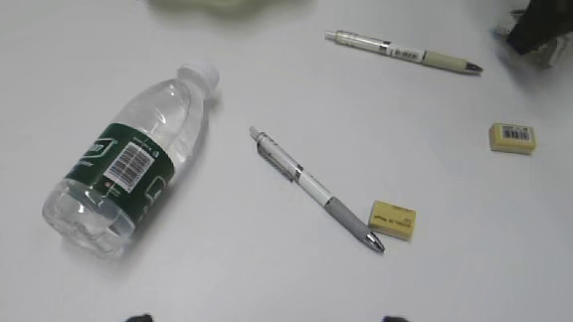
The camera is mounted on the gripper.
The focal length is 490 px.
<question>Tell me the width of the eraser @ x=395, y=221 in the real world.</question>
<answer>3.2 centimeters wide.</answer>
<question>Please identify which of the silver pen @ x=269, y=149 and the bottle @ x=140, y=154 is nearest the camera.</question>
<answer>Should be the bottle.</answer>
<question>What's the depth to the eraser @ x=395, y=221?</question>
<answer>Around 36.8 centimeters.</answer>
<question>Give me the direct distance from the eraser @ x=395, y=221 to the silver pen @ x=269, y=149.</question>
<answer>roughly 11.5 centimeters</answer>
